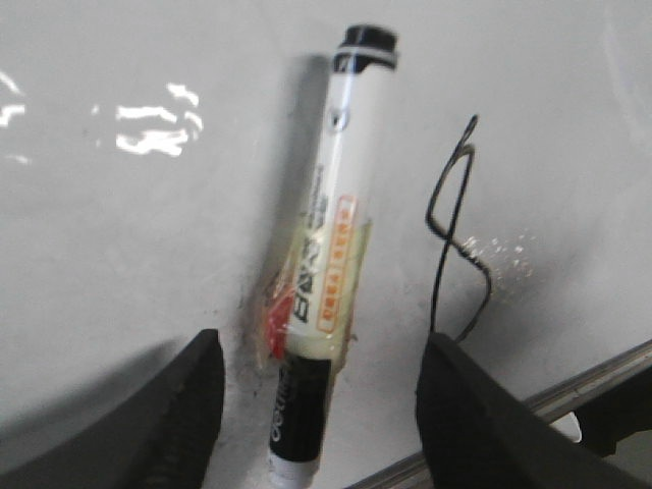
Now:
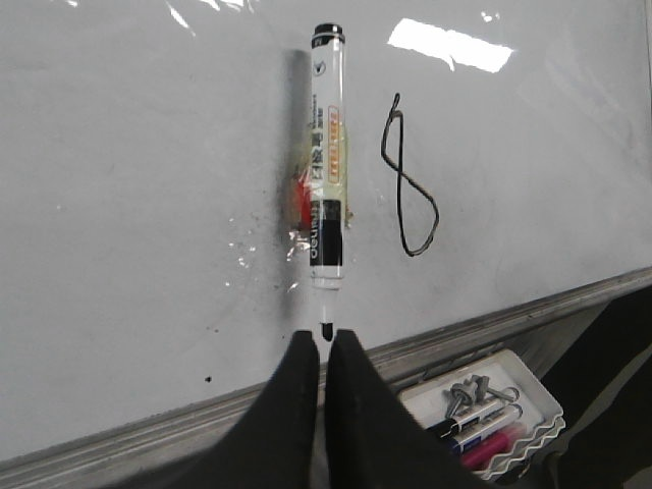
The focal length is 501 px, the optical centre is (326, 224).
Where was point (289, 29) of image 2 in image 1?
[304, 19]
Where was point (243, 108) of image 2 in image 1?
[192, 177]
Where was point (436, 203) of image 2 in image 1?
[492, 275]
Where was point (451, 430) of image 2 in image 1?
hidden
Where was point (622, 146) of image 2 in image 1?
out of view
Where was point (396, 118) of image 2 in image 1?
[463, 158]
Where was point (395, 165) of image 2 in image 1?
[444, 231]
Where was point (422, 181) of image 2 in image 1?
[478, 249]
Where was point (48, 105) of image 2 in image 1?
out of view
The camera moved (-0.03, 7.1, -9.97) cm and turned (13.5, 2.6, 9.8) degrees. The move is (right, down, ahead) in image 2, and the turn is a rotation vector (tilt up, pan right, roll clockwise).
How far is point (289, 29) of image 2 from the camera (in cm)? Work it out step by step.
Same point in image 1: (304, 19)
Lens distortion: small
Without the rotation = (304, 19) rotated by (-13.5, -2.6, -9.8) degrees = (260, 154)
Disparity in y = 154 - 29 = 125 px
Pixels from centre = 154 - 224 = -70 px
Depth = (focal length × move down - pixels from centre × move ahead) / disparity = (501 × 7.1 - (-70) × (-9.97)) / 125 = (3557.1 - 697.9) / 125 = 2859.2 / 125 = 22.9 cm
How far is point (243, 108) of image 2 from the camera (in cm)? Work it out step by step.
Same point in image 1: (192, 177)
Lens distortion: small
Without the rotation = (192, 177) rotated by (-13.5, -2.6, -9.8) degrees = (170, 322)
Disparity in y = 322 - 108 = 214 px
Pixels from centre = 322 - 224 = 98 px
Depth = (focal length × move down - pixels from centre × move ahead) / disparity = (501 × 7.1 - 98 × (-9.97)) / 214 = (3557.1 - (-977.06)) / 214 = 4534.16 / 214 = 21.2 cm
